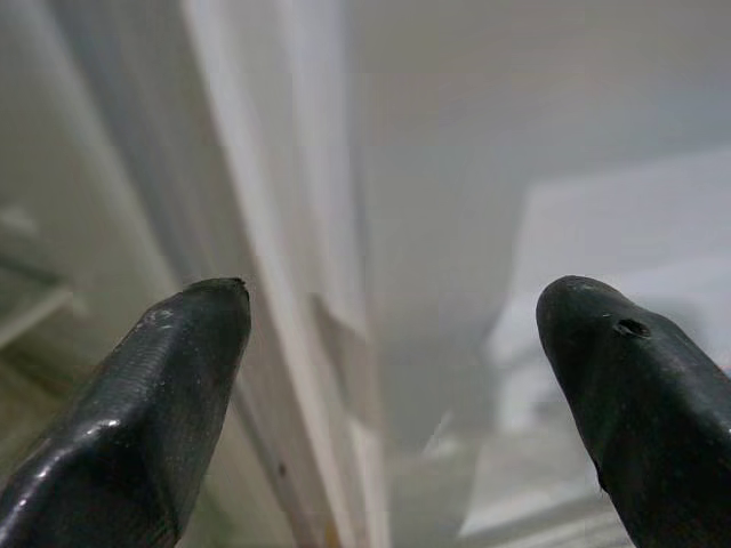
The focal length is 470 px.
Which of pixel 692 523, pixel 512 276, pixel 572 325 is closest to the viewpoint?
pixel 692 523

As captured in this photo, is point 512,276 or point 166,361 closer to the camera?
point 166,361

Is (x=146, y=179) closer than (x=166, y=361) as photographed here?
No

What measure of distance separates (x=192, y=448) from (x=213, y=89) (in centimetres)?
13.1

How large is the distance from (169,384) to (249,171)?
0.132 metres

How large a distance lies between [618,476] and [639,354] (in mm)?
21

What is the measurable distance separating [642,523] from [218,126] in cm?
16.8

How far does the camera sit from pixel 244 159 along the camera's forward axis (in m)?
0.178

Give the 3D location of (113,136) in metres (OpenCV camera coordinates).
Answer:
(-0.101, -0.054, 0.183)

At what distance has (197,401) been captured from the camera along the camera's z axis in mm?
72

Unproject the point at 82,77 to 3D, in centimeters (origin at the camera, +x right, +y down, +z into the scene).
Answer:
(-10.4, -7.1, 16.8)

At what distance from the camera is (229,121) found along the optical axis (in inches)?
6.63

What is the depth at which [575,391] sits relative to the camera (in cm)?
8.6

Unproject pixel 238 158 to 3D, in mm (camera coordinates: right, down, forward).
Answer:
(-50, -44, 179)

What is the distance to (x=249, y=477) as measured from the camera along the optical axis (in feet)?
1.264

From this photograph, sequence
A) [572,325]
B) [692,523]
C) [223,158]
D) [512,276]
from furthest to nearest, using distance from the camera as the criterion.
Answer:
[512,276] > [223,158] > [572,325] > [692,523]

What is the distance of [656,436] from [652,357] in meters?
0.011

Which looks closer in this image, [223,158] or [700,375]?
[700,375]

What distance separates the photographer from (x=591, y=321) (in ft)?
0.264

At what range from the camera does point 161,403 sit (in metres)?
0.062

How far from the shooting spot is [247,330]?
3.95 inches

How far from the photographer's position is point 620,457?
0.072 metres

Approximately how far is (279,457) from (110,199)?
22.2cm
